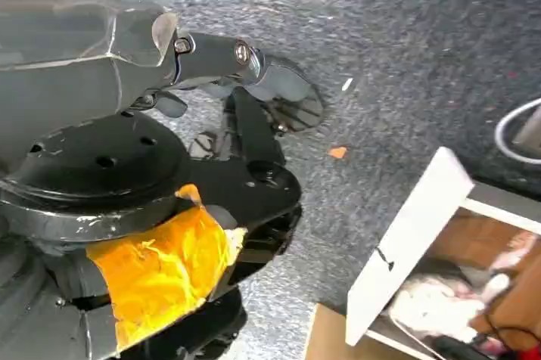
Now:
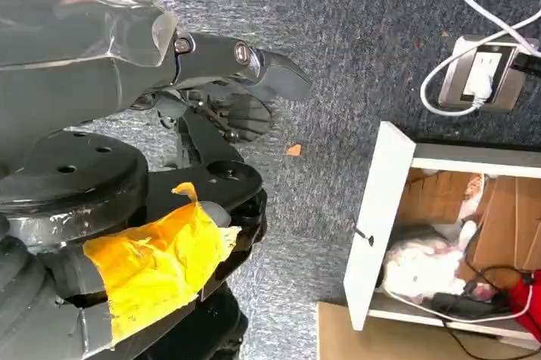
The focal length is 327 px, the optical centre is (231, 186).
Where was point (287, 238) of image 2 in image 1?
[305, 236]
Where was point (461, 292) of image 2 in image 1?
[468, 341]
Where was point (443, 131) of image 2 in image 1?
[506, 174]
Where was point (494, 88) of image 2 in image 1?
out of view
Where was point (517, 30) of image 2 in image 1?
out of view
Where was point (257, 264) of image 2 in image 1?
hidden
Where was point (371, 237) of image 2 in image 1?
[391, 263]
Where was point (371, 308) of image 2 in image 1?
[370, 328]
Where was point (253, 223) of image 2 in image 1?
[281, 236]
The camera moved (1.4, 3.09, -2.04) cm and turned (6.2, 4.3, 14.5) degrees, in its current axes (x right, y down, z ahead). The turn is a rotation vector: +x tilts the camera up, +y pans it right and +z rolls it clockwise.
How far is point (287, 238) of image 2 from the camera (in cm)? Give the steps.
Match in image 1: (305, 236)
Lens distortion: small
Without the rotation = (305, 236) rotated by (-6.2, -4.3, -14.5) degrees = (296, 254)
Disparity in y = 254 − 238 = 16 px
Pixels from centre = 254 − 186 = 68 px
Depth = (focal length × move down − pixels from centre × move ahead) / disparity = (327 × 3.09 − 68 × (-2.04)) / 16 = (1010.43 − (-138.72)) / 16 = 1149.15 / 16 = 71.8 cm
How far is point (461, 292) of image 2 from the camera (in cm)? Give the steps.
Match in image 1: (468, 341)
Lens distortion: small
Without the rotation = (468, 341) rotated by (-6.2, -4.3, -14.5) degrees = (477, 314)
Disparity in y = 314 − 292 = 22 px
Pixels from centre = 314 − 186 = 128 px
Depth = (focal length × move down − pixels from centre × move ahead) / disparity = (327 × 3.09 − 128 × (-2.04)) / 22 = (1010.43 − (-261.12)) / 22 = 1271.55 / 22 = 57.8 cm
